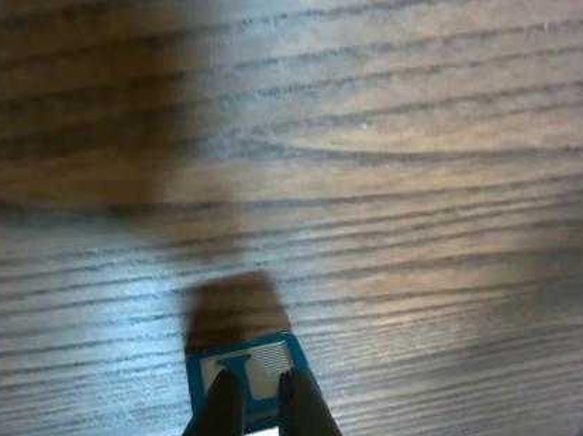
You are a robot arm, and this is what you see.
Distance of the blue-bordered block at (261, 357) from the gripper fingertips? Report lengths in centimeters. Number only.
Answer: 2.1
